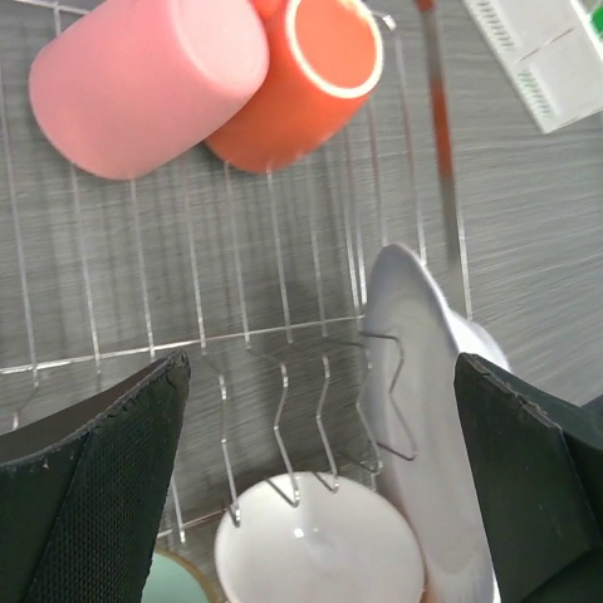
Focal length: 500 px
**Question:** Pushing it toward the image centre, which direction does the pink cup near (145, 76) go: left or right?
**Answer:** Right.

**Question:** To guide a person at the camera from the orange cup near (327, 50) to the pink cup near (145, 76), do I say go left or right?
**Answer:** Left.

